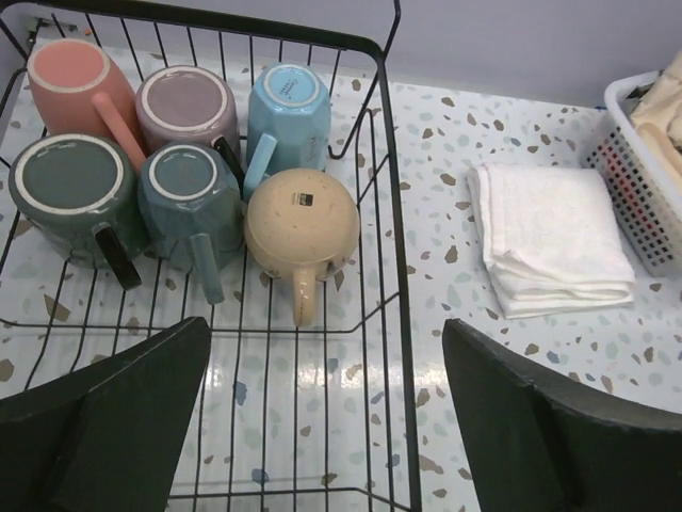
1. what is distance between the surface at [425, 100] and the surface at [172, 115]
roughly 13.6 in
2. Find a dish rack and give the pixel.
[395, 229]
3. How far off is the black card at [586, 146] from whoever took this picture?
I'd need a view that shows the black card, and this one doesn't.
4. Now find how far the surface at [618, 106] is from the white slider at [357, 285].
I'd need a view that shows the white slider, and this one doesn't.
